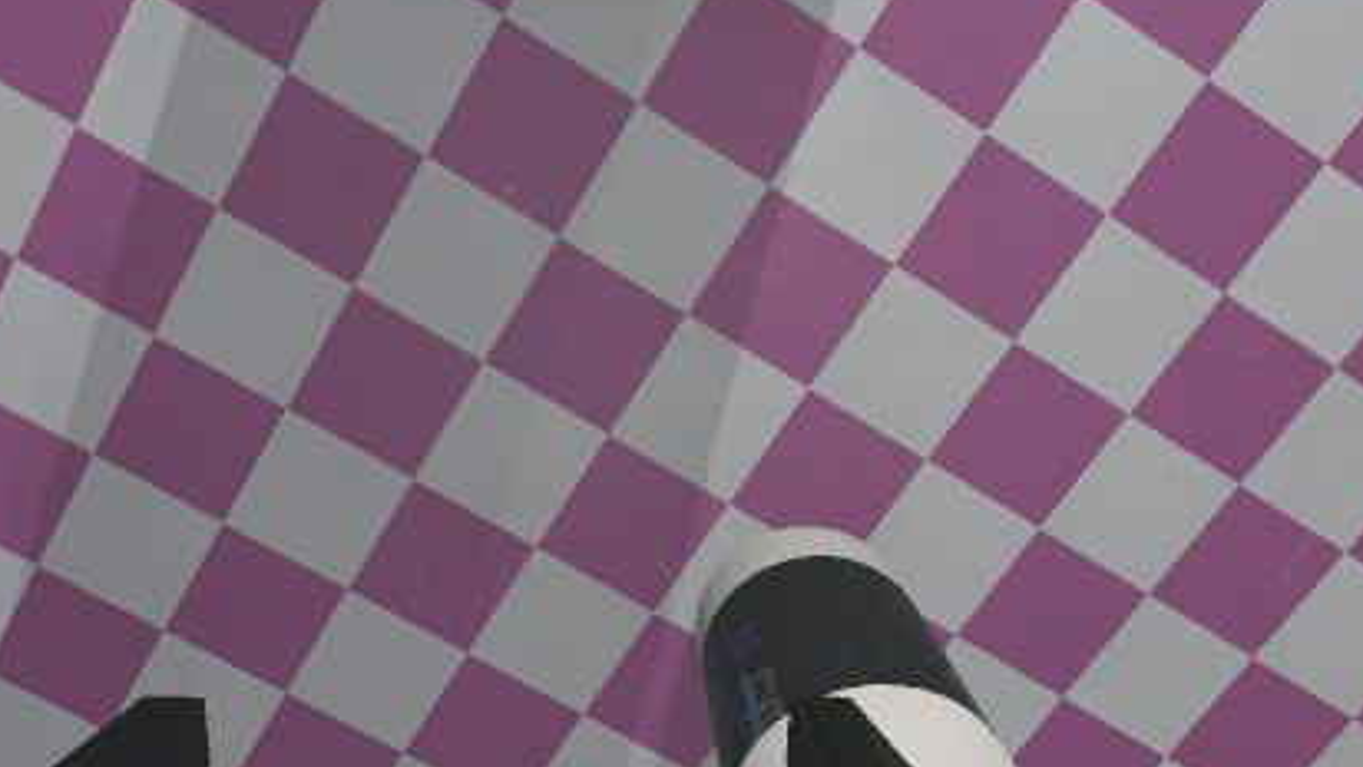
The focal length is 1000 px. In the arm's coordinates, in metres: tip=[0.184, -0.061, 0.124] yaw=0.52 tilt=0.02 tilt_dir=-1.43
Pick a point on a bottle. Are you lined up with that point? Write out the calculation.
Bottle: at (875, 652)
Spot straight below the gripper: (549, 418)
Error right in the picture ≈ 0.057 m
Error up in the picture ≈ -0.025 m
Picture right, in the arm's axes = (cos(yaw), sin(yaw)) = (cos(0.52), sin(0.52)) = (0.868, 0.497)
Picture up, in the arm's axes = (-sin(yaw), cos(yaw)) = (-0.497, 0.868)
Move = error right × picture right + error up × picture up = 0.057 × (0.868, 0.497) + (-0.025) × (-0.497, 0.868) = (0.062, 0.007) m
Goal = tip + move = (0.184, -0.061) + (0.062, 0.007) = (0.246, -0.054) m
Distance to move = √(0.062² + 0.007²) = 0.062 m
Lined up (within 0.02 m)? 0.062 ≥ 0.02, so no
